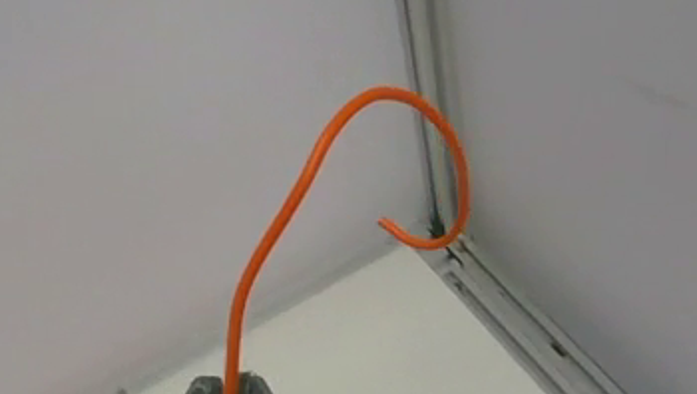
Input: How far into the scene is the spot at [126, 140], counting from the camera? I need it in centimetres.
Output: around 67.6cm
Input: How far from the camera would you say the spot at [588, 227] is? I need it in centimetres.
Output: around 68.4cm
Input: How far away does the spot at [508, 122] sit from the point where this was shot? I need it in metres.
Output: around 0.718m
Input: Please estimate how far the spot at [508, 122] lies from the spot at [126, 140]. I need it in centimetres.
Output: around 30.6cm
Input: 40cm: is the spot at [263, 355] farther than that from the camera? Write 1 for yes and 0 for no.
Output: 1
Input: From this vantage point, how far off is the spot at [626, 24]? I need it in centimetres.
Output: around 54.5cm
